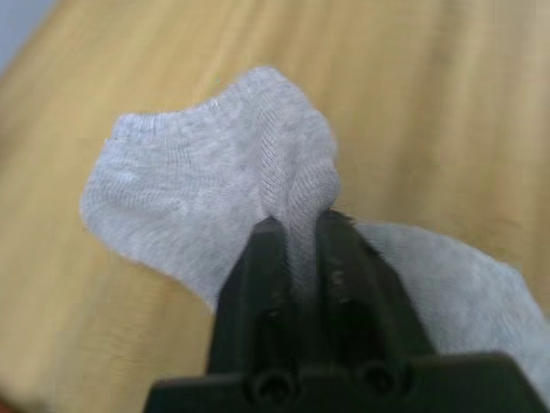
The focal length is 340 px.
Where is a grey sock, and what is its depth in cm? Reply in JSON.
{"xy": [182, 184], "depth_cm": 12.0}
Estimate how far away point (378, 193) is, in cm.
11.7
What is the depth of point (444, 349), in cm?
8.8
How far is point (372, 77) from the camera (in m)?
0.135
